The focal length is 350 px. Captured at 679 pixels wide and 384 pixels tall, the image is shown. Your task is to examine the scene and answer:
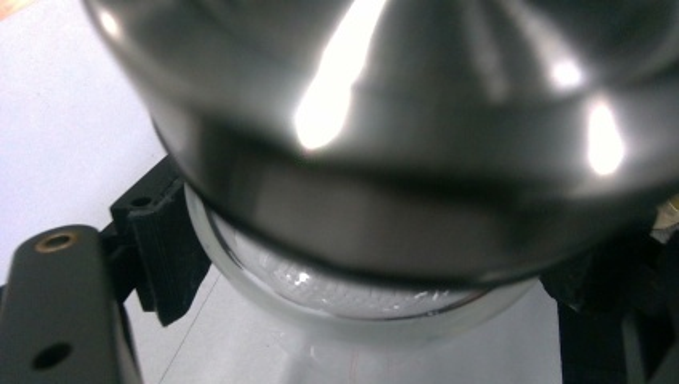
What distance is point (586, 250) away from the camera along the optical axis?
7.6 centimetres

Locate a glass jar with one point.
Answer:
(345, 301)

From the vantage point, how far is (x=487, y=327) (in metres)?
0.20

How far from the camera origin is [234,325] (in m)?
0.19

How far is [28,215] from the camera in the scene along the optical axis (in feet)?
0.70

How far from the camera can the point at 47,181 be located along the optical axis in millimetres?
228

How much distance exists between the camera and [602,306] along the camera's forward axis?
0.08 m

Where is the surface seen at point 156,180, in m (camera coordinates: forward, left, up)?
(0.083, 0.044, 0.003)

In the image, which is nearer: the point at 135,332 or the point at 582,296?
the point at 582,296

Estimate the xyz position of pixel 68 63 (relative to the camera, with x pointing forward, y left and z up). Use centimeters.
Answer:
(29.9, 23.6, 11.2)

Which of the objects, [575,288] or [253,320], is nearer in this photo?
[575,288]

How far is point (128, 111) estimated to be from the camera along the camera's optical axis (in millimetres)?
273

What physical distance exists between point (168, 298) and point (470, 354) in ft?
0.57

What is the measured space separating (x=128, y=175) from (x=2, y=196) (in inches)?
2.86

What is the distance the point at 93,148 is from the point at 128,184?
46 mm

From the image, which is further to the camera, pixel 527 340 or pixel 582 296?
pixel 527 340

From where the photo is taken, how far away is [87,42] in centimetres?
31.8

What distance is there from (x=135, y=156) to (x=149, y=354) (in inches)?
5.50
